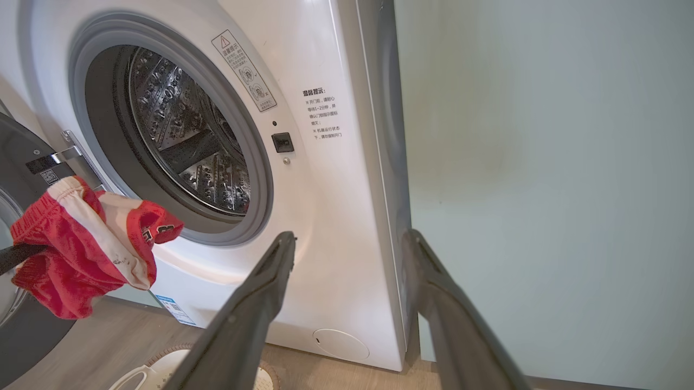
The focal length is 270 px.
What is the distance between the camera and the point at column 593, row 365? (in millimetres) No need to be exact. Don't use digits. Three hundred fifty-two millimetres.
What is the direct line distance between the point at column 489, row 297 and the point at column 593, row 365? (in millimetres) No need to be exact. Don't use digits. Two hundred two millimetres.
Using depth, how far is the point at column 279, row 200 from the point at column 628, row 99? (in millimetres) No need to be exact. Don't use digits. Three hundred fifty-three millimetres.
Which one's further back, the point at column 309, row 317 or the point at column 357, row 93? The point at column 309, row 317.
